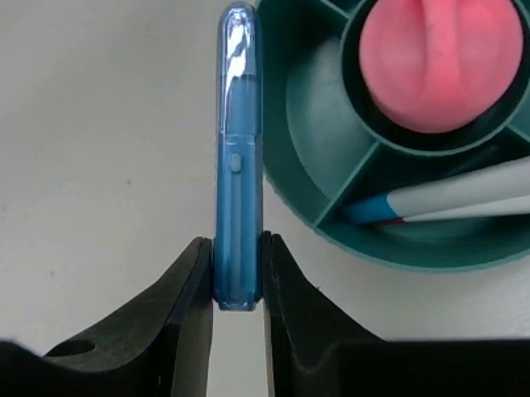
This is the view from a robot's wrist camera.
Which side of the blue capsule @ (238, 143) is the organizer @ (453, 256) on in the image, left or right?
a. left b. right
b.
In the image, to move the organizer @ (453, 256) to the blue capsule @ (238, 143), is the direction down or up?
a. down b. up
b.
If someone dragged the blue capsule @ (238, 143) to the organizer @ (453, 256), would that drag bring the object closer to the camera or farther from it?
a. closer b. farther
b.
